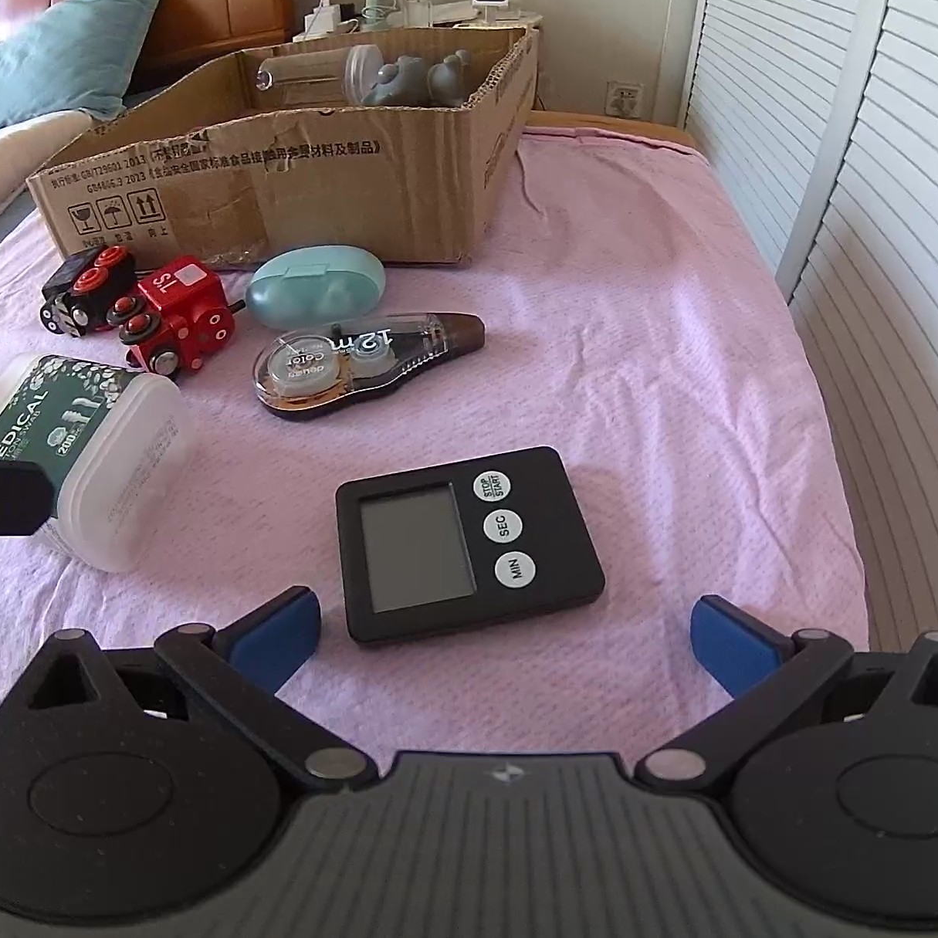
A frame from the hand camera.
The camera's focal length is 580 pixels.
> Would the black timer at x=477, y=542 make it through a 13 cm-wide passage?
Yes
> The black timer at x=477, y=542 is how far from the camera, in cm?
15.6 cm
